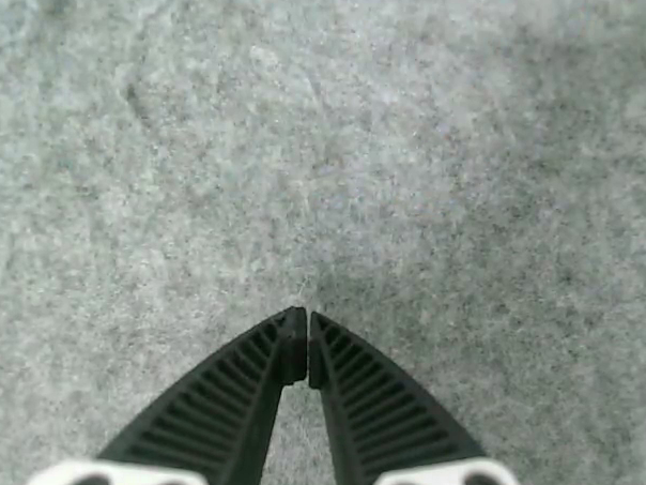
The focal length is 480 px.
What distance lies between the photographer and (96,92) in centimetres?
15.0

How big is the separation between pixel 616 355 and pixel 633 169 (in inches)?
2.08

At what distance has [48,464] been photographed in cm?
14.0

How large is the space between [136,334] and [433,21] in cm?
12.7

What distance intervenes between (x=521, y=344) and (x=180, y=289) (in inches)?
3.88

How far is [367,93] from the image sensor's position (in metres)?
0.144

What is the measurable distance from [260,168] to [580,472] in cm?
12.3

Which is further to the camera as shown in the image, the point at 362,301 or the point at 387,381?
the point at 362,301

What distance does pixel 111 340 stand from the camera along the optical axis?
14.2cm

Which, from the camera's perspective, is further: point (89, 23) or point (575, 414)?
point (89, 23)

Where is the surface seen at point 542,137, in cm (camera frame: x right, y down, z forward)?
(6.4, -3.0, 13.8)

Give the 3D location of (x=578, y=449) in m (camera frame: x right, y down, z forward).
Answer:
(0.069, 0.056, 0.129)

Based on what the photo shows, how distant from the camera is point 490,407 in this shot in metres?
0.132

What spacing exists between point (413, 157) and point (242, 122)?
0.052 m

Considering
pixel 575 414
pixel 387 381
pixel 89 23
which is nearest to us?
pixel 387 381

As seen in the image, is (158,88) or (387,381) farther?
(158,88)

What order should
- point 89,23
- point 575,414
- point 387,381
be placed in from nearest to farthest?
point 387,381 → point 575,414 → point 89,23

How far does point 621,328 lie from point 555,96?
0.224ft

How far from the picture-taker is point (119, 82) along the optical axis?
5.92 inches

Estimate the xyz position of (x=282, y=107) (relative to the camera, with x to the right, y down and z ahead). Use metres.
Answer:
(-0.012, -0.041, 0.146)

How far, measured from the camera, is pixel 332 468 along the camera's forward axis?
0.133 meters

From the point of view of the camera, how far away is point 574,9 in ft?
0.464

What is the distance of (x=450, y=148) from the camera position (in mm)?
140
